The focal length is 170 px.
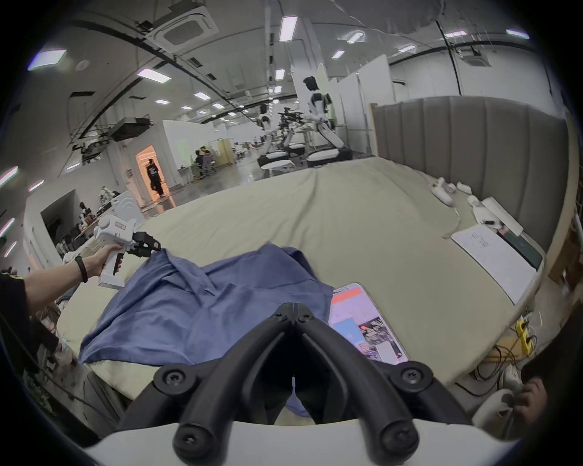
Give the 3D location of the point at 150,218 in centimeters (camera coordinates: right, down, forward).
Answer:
(-112.3, -11.4, 108.1)

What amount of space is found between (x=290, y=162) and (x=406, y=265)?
150.1cm

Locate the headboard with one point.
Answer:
[473, 138]

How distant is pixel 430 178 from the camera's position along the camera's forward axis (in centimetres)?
54.2

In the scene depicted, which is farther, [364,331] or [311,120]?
[311,120]

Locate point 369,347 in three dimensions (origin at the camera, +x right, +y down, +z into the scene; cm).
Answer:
(9.4, 13.8, 16.5)

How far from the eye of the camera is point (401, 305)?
20.3 centimetres

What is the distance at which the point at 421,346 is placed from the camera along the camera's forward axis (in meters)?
0.14

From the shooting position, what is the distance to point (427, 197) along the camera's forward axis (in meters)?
0.43

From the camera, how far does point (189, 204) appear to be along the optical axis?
1043mm

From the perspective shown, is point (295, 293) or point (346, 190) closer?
point (295, 293)

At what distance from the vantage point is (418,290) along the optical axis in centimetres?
21.1

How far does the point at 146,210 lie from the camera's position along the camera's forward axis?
186.60 inches

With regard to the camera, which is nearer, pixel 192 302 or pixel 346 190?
pixel 192 302

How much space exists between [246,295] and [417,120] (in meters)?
0.90

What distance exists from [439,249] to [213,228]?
65.1 cm

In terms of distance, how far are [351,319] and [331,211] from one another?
0.33m

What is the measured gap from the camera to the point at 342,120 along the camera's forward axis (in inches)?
137.61
